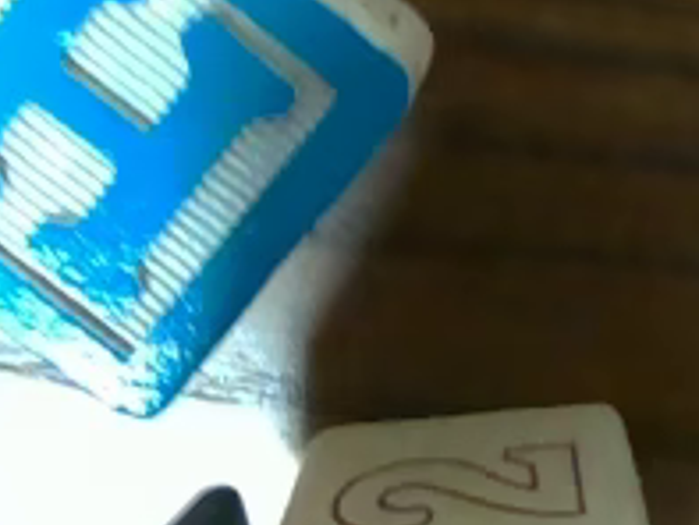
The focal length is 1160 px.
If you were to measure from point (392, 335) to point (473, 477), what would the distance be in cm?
1.8

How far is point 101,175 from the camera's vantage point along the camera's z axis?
0.245 feet

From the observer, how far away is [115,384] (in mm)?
79

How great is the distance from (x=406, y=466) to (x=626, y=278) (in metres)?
0.026

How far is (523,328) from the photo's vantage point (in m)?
0.106

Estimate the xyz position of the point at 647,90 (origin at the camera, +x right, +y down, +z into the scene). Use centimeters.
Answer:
(2.6, -1.5, 9.9)

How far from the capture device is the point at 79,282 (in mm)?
77

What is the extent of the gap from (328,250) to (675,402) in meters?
0.035

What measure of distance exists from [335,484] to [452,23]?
0.040 m

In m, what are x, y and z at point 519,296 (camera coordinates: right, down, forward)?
(0.016, 0.003, 0.106)

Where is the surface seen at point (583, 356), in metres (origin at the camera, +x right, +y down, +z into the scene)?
(0.022, 0.009, 0.106)

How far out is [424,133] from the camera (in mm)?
102

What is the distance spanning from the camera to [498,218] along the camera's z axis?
0.340 ft

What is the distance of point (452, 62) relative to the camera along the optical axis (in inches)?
3.94

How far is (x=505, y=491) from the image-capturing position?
92mm

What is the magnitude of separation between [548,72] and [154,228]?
41mm

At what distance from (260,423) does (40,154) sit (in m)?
0.044

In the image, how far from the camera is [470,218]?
10.4 centimetres
